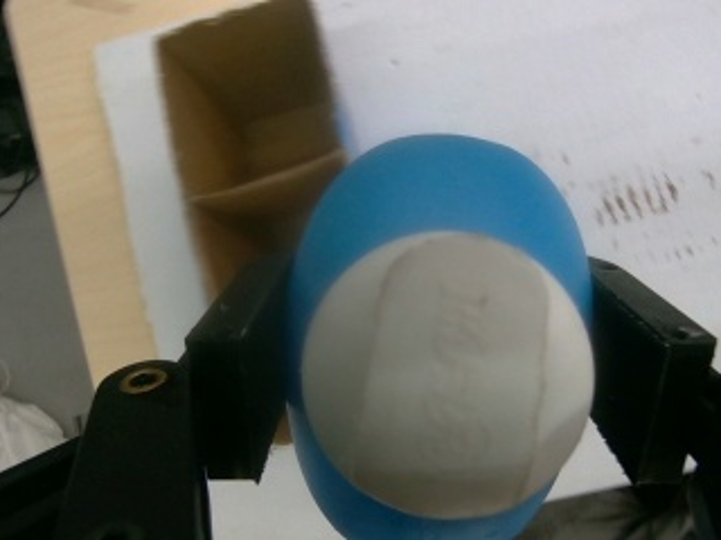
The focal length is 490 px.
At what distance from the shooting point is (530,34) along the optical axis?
0.425 metres

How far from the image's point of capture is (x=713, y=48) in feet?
1.337

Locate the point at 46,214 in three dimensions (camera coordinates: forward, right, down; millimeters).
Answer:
(1181, -744, -131)

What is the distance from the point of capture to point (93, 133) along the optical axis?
19.12 inches

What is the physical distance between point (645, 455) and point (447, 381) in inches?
1.55

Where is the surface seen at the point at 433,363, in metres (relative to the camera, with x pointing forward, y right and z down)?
(0.066, 0.010, 0.013)

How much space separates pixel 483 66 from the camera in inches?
16.89

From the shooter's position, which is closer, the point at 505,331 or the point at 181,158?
the point at 505,331

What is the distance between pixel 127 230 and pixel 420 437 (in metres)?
0.477

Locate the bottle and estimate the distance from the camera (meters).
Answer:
(442, 372), 0.066 meters

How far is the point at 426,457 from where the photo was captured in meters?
0.068

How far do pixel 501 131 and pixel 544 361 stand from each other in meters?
0.398

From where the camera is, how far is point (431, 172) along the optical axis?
85 mm

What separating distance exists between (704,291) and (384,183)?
43.6 cm

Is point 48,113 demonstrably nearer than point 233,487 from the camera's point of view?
No

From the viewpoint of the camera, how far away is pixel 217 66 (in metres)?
0.342

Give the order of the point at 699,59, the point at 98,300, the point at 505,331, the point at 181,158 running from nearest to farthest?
1. the point at 505,331
2. the point at 181,158
3. the point at 699,59
4. the point at 98,300

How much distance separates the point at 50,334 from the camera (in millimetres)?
1189
